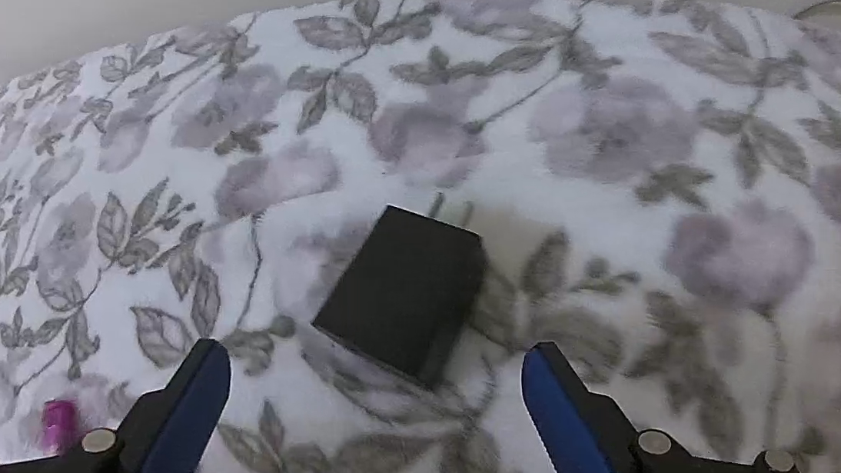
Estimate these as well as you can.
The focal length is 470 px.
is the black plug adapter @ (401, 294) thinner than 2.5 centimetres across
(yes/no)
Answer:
no
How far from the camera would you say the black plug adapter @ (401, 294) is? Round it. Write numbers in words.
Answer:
fifteen centimetres
